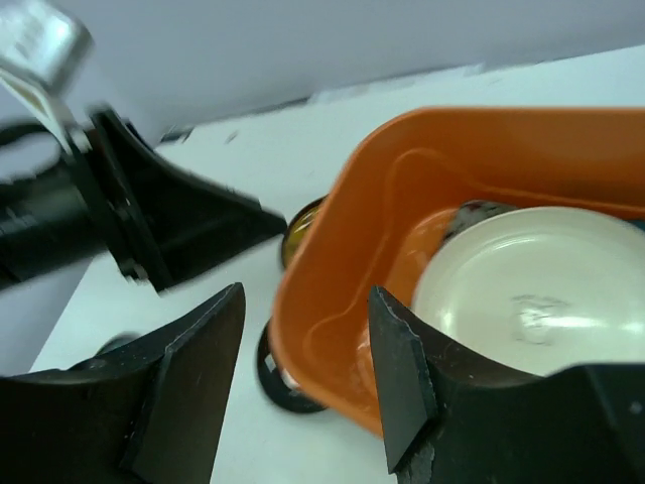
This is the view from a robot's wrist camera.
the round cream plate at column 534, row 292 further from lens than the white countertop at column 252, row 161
No
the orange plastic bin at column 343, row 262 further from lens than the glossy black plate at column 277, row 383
No
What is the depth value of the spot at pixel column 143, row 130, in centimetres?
97.6 cm or so.
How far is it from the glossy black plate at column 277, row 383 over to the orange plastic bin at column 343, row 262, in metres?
I'd say 0.182 m.
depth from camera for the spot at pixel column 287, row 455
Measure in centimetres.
Maybe 44.2 cm.
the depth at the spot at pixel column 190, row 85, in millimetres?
Its depth is about 854 mm.
